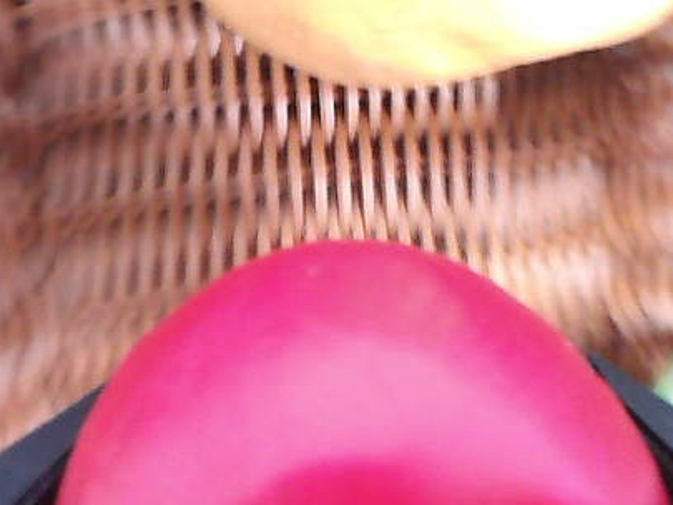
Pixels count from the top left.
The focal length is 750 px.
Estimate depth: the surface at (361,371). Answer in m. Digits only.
0.075
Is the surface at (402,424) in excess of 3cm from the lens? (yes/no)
yes
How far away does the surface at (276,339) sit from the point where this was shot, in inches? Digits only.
3.1
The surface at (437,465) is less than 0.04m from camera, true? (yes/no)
no
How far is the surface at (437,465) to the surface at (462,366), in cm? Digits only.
1.1
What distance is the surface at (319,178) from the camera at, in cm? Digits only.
17.7
